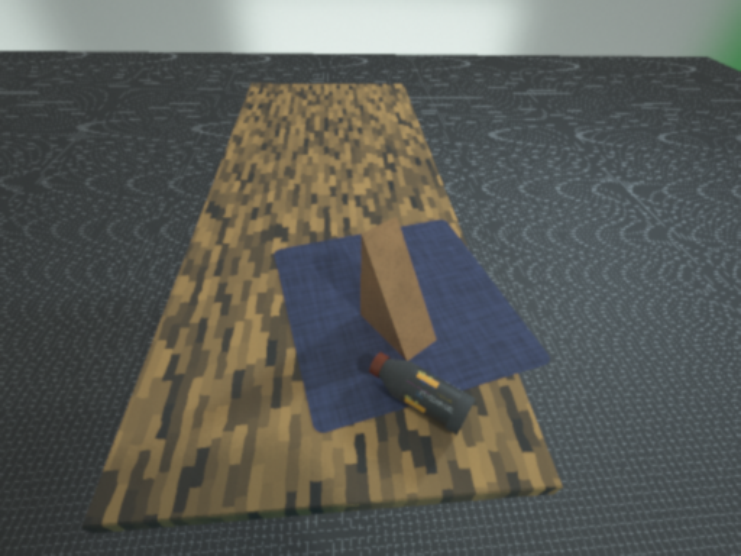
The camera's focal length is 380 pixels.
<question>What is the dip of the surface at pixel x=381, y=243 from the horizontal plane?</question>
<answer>about 56°</answer>
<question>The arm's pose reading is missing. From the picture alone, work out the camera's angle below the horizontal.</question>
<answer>about 46°</answer>
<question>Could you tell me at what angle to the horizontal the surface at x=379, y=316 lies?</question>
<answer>about 90°</answer>
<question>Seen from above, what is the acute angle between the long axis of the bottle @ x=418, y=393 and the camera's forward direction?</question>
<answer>about 58°</answer>
